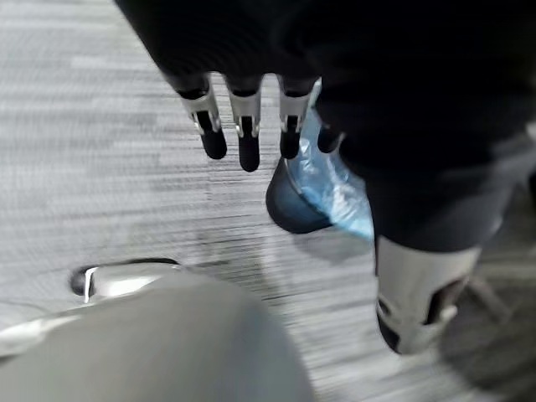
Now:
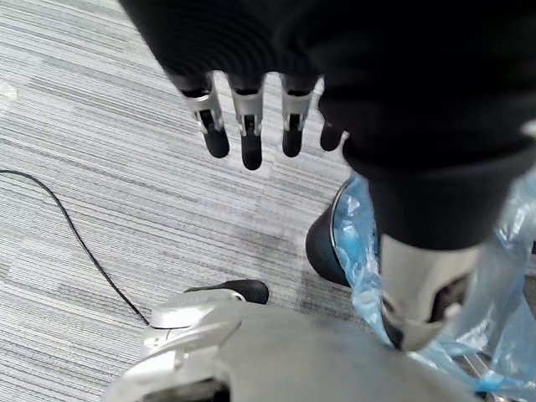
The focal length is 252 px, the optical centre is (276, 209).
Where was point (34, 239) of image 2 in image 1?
out of view
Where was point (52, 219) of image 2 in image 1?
out of view
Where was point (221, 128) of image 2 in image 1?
on the gripper
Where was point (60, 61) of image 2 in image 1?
out of view
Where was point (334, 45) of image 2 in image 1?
on the gripper
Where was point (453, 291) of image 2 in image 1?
on the gripper
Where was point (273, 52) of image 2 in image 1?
on the gripper
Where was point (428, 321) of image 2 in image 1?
on the gripper
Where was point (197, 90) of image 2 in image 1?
on the gripper
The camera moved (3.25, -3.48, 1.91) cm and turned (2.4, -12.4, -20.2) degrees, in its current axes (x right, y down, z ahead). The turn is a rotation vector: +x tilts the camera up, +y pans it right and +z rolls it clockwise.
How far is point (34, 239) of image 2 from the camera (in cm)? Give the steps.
In image 1: out of view, so can't triangulate
Depth by eye ≈ 51.4 cm
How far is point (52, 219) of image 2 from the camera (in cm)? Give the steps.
In image 1: out of view, so can't triangulate
Depth by eye ≈ 52.7 cm
